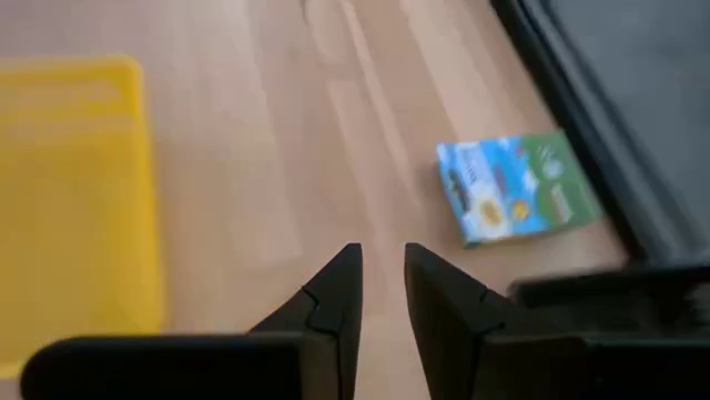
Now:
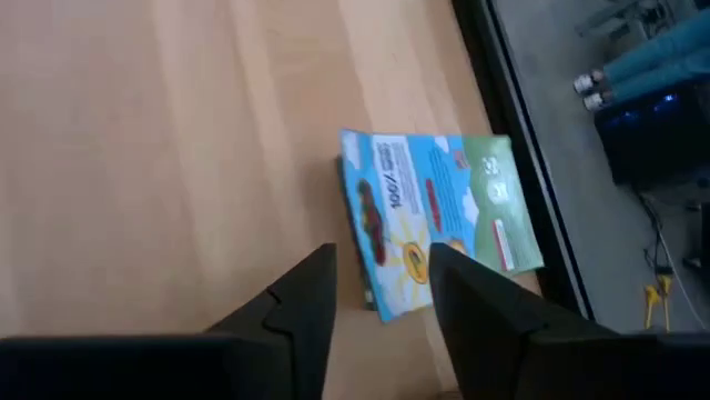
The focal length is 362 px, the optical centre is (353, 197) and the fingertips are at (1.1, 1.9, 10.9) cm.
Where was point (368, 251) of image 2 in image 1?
[458, 207]
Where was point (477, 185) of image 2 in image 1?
[536, 165]
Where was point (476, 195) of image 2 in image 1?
[535, 171]
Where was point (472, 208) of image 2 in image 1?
[531, 180]
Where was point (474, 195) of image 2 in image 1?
[533, 171]
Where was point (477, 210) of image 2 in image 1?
[536, 181]
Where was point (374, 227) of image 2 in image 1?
[461, 194]
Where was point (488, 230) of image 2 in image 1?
[545, 194]
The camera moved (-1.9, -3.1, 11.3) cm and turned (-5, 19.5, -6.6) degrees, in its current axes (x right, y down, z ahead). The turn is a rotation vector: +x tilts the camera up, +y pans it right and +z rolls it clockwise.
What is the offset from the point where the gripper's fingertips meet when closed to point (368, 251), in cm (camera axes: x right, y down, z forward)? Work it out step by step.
In image 1: (458, 207)
Lens distortion: small
Corrected for the turn = (458, 207) rotated by (5, -19.5, 6.6) degrees = (332, 180)
Disparity in y = 180 - 251 = -71 px
Pixels from centre = 180 - 197 = -17 px
Depth = (focal length × move down - pixels from centre × move ahead) / disparity = (362 × (-3.1) - (-17) × 11.3) / (-71) = (-1122.2 - (-192.1)) / (-71) = -930.1 / (-71) = 13.1 cm
Right of the camera = (x - centre x) × depth / focal length = (368 - 353) × 13.1 / 362 = 0.5 cm
Down from the camera = (y - centre y) × depth / focal length = (251 - 197) × 13.1 / 362 = 2.0 cm
From the fingertips = (right, down, depth) - fingertips = (0.5, 2.0, 13.1) - (1.1, 1.9, 10.9) = (-0.6, 0.1, 2.2) cm
Would the fingertips close on that exact spot? no
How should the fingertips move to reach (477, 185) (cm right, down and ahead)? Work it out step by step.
In image 1: (536, 165)
Lens distortion: small
Corrected for the turn = (536, 165) rotated by (5, -19.5, 6.6) degrees = (404, 150)
Disparity in x = 404 - 477 = -73 px
Pixels from centre = 404 - 353 = 51 px
Depth = (focal length × move right - pixels from centre × move ahead) / disparity = (362 × (-1.9) - 51 × 11.3) / (-73) = (-687.8 - 576.3) / (-73) = -1264.1 / (-73) = 17.3 cm
Right of the camera = (x - centre x) × depth / focal length = (477 - 353) × 17.3 / 362 = 5.9 cm
Down from the camera = (y - centre y) × depth / focal length = (185 - 197) × 17.3 / 362 = -0.6 cm
From the fingertips = (right, down, depth) - fingertips = (5.9, -0.6, 17.3) - (1.1, 1.9, 10.9) = (4.8, -2.5, 6.4) cm
Would the fingertips close on that exact spot? no
